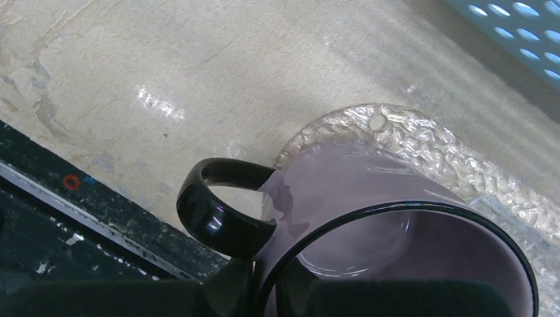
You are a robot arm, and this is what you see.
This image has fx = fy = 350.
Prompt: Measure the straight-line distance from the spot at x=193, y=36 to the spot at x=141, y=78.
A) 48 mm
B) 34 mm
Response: B) 34 mm

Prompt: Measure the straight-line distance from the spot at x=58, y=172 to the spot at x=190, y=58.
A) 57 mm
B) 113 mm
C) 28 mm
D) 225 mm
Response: B) 113 mm

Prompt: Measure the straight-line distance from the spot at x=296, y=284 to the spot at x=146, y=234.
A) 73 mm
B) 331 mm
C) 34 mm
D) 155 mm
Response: D) 155 mm

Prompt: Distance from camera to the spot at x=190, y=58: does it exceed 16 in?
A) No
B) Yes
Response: A) No

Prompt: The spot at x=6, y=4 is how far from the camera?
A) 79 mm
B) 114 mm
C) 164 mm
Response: C) 164 mm

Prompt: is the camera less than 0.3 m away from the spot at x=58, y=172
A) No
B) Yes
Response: B) Yes

